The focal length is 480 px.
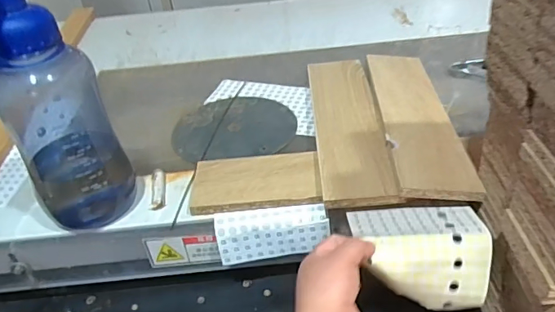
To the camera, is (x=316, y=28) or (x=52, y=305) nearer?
(x=52, y=305)

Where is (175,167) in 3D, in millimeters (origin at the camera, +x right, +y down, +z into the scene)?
(-137, 16, 650)

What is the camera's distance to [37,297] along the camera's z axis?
0.64m

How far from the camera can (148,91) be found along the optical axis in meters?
0.82

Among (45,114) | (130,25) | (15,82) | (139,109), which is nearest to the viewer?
(15,82)

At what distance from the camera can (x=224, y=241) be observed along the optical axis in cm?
55.3

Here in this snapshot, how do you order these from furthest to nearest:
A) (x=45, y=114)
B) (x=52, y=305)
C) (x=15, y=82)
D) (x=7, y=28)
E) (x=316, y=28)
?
(x=316, y=28) → (x=52, y=305) → (x=45, y=114) → (x=15, y=82) → (x=7, y=28)

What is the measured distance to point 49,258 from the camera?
589 mm

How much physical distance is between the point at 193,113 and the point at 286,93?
0.503 feet

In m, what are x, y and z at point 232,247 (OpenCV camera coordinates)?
(-0.052, 0.107, 0.555)

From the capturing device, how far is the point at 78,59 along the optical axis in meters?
0.52

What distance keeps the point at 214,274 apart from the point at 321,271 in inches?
10.19

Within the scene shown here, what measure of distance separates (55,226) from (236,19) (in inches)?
25.00

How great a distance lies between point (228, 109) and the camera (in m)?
0.76

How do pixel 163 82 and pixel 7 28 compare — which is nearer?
pixel 7 28

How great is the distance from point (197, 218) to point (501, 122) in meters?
0.34

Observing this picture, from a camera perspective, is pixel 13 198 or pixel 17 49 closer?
pixel 17 49

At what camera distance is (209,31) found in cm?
103.5

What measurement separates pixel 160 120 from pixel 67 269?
0.26 metres

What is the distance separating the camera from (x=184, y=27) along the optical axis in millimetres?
1066

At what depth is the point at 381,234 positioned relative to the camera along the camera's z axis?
1.547 ft

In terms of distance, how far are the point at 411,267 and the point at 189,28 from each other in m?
0.78

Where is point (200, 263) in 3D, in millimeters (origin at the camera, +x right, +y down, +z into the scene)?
(-94, 131, 584)
